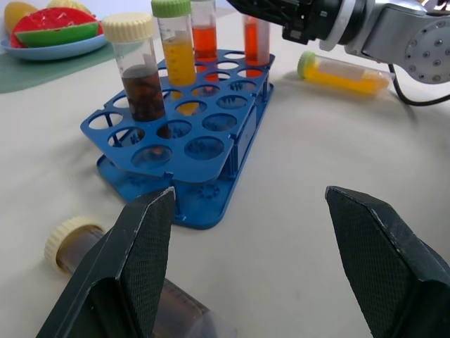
the yellow tube measured width - 3.4 cm
the yellow tube depth (from camera) - 34.6 cm
the yellow tube long side - 11.3 cm
